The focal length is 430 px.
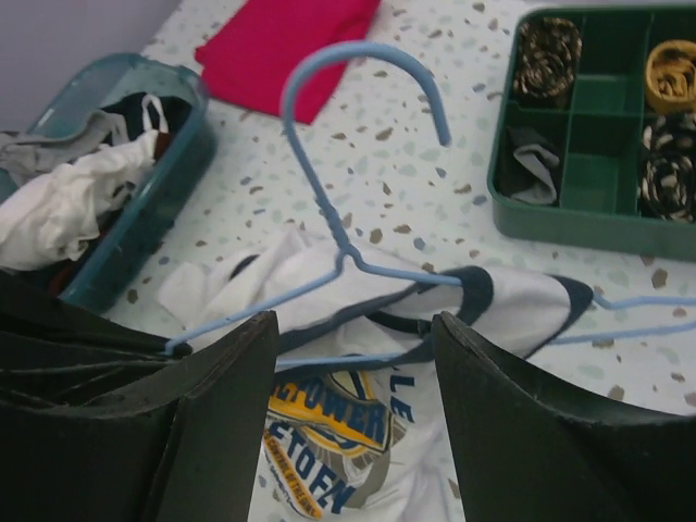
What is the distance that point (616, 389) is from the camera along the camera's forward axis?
1.214ft

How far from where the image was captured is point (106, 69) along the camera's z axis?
0.60m

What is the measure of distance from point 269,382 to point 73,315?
6.81 inches

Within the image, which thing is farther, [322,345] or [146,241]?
[146,241]

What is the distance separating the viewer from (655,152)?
0.38 m

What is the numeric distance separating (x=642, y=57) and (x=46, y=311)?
0.54m

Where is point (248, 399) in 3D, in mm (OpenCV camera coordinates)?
(-27, 33, 108)

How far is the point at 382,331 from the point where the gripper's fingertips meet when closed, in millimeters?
200

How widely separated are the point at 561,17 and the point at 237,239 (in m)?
0.43

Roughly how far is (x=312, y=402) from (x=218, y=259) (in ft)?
0.79

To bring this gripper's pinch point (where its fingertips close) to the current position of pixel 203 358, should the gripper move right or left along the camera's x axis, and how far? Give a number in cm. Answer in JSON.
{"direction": "left", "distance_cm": 3.4}

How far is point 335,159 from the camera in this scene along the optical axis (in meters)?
0.53

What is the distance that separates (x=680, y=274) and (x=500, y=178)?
0.19 meters

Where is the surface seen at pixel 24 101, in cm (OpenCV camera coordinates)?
(-49.7, -24.8, 63.3)

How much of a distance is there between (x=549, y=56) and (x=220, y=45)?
47.7 cm

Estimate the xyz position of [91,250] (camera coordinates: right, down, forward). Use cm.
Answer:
(-30.2, -1.9, 48.4)

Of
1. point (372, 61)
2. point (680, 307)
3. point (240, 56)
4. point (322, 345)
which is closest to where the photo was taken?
point (322, 345)

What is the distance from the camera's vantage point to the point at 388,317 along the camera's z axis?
1.112 feet

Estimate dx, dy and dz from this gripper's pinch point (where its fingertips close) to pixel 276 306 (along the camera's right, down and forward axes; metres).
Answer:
(-0.069, 0.016, 0.226)

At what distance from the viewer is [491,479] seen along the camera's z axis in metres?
0.08

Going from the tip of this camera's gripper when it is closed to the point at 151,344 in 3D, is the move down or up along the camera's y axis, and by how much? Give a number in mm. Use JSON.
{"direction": "down", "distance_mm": 29}

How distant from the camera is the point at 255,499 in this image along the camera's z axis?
409 millimetres

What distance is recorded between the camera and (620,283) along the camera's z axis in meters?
0.40

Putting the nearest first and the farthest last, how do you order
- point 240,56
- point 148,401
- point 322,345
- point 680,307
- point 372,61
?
1. point 148,401
2. point 322,345
3. point 680,307
4. point 372,61
5. point 240,56

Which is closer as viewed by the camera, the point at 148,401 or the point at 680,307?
the point at 148,401

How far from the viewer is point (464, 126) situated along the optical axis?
1.660ft

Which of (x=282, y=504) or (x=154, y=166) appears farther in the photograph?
(x=154, y=166)
